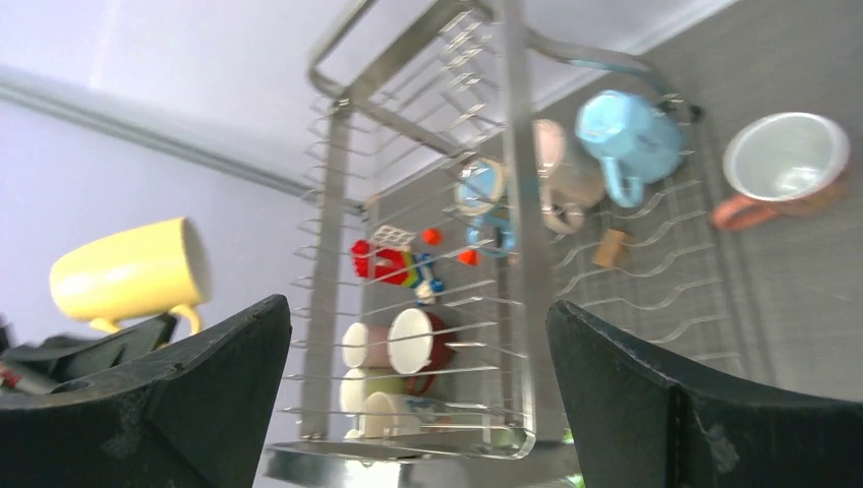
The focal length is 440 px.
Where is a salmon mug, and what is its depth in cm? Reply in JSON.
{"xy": [789, 151], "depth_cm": 40.2}
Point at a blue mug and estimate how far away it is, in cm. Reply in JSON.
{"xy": [630, 136], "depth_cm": 46.1}
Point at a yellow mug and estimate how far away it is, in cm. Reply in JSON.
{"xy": [135, 275], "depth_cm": 35.8}
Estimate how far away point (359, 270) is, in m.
0.77
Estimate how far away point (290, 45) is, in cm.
67.1
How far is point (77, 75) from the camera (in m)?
0.74
